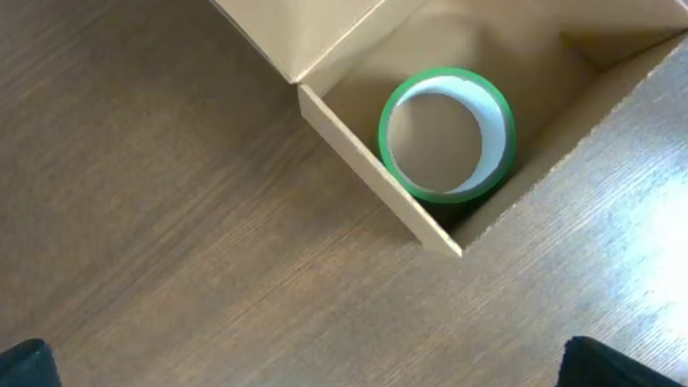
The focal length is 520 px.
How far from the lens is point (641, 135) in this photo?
39.6cm

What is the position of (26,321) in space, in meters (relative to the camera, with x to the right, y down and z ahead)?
(-0.241, 0.097, 0.376)

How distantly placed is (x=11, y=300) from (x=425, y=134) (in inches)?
13.28

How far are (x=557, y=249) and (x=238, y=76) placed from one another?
0.27 meters

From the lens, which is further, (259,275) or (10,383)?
(259,275)

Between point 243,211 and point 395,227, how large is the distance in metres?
0.11

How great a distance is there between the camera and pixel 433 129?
39.1 cm

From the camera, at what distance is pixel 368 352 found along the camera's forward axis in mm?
386

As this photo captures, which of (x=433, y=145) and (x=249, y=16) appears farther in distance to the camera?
(x=433, y=145)

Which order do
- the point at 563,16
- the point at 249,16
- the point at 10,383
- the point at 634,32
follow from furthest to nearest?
the point at 563,16 → the point at 634,32 → the point at 249,16 → the point at 10,383

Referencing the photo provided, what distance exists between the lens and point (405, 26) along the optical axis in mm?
392

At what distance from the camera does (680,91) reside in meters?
0.40

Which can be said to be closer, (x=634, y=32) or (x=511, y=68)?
(x=634, y=32)

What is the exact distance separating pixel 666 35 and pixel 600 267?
0.17m

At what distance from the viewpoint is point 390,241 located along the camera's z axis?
0.39 meters

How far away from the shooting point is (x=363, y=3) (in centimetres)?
29.0

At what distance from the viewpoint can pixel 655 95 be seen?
397 mm

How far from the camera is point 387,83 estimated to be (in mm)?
390

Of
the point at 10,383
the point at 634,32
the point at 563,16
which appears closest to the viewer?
the point at 10,383

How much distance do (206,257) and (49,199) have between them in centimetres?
12.9

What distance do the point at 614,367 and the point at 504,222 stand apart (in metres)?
0.32

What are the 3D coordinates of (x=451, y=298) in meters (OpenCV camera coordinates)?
(0.079, 0.078, 0.389)

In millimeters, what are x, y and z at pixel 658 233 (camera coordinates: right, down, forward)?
(234, 30, 395)
